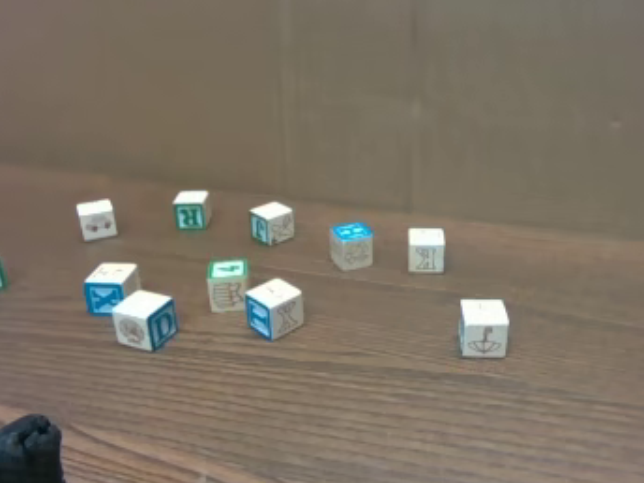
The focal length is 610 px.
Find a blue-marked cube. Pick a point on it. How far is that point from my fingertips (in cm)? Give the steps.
Where the fingertips would meet: pixel (378, 450), depth: about 9.5 cm
Blue-marked cube: pixel (113, 283), depth: about 46.0 cm
Forward = object depth - fingertip depth = 46.0 - 9.5 = 36.5 cm
Right of the fingertips: about -20.2 cm
Down from the fingertips: about 0.8 cm
Straight-line distance = sqrt(forward^2 + right^2 + down^2) = sqrt(36.5^2 + (-20.2)^2 + 0.8^2) = 41.7 cm
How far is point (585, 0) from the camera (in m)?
0.532
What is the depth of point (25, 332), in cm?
45.2
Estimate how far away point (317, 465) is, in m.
0.336
